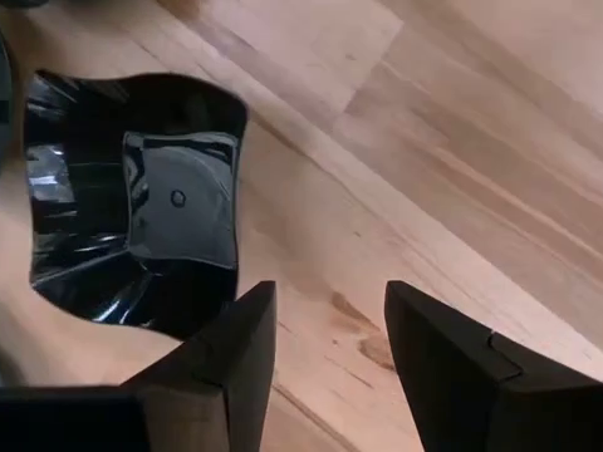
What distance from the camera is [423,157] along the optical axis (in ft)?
0.445

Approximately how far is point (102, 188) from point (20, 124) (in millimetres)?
60

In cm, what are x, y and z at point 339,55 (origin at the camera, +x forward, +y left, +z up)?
(13.8, -1.3, 5.8)

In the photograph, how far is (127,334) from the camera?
18.9cm

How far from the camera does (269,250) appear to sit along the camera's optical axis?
0.159m

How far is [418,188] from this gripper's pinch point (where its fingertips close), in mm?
53

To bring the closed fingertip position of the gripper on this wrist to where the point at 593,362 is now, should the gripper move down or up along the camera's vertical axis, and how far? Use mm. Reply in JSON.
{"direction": "down", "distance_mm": 26}

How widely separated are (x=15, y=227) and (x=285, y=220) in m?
0.144

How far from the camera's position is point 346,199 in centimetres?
14.6

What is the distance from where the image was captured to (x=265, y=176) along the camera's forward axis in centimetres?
15.4

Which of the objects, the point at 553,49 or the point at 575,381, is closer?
the point at 575,381

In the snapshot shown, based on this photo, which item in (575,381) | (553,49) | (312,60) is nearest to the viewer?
(575,381)

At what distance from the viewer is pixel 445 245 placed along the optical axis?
0.455 feet

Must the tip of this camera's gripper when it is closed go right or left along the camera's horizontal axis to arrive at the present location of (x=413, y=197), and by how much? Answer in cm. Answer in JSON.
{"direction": "right", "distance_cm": 2.9}

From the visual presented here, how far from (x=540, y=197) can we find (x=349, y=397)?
0.100 metres

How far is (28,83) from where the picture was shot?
17.9cm

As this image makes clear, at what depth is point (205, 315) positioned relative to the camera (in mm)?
145

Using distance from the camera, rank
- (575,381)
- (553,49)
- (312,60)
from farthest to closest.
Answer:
1. (312,60)
2. (553,49)
3. (575,381)

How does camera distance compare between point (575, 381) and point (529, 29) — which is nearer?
point (575, 381)

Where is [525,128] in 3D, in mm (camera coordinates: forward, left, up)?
(125, -69, 30)

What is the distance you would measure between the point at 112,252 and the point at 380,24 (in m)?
0.134

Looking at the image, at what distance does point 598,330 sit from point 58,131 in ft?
0.675

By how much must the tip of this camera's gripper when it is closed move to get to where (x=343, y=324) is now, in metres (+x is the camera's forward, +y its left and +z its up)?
(0.046, -0.007, -0.019)

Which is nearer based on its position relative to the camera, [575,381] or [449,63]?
[575,381]

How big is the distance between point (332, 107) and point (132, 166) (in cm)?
8.2

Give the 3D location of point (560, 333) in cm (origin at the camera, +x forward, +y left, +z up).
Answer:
(13.3, -8.5, -3.5)

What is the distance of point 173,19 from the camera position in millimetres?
153
